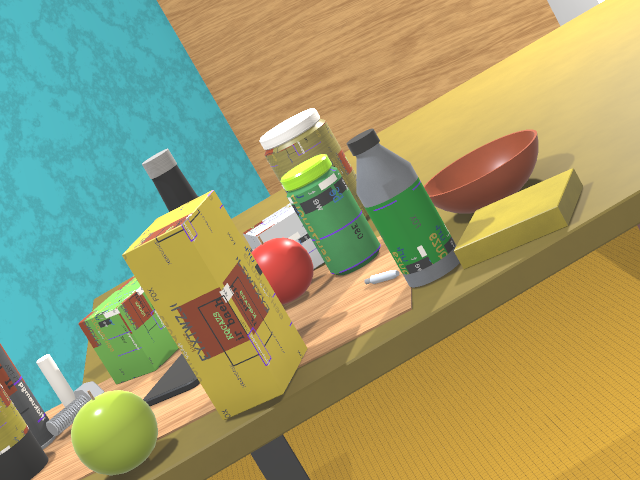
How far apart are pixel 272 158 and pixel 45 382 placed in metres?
2.996

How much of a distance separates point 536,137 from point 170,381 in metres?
0.466

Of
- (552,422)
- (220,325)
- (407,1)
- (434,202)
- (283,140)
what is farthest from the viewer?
(407,1)

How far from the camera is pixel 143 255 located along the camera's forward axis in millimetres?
1301

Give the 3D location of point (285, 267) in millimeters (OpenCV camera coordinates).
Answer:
(-38, 30, 1578)

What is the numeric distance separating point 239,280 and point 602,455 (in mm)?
1874

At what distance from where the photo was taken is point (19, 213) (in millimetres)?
4714

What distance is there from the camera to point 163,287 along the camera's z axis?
4.292 feet

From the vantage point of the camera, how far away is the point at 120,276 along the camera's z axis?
16.276 feet

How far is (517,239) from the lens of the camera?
1356 mm

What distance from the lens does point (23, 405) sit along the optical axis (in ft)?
5.214

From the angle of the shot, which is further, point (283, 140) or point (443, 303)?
point (283, 140)

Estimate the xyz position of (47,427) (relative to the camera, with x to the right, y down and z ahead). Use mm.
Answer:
(-300, 207, 1598)

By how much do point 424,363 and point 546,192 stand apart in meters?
2.794

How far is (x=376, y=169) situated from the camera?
1.379 m

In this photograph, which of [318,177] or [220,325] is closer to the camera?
[220,325]

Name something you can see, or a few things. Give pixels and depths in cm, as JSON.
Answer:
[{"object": "jar", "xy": [330, 215], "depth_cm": 157.1}, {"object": "bolt", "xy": [72, 408], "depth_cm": 160.6}]

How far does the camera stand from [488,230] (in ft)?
4.524
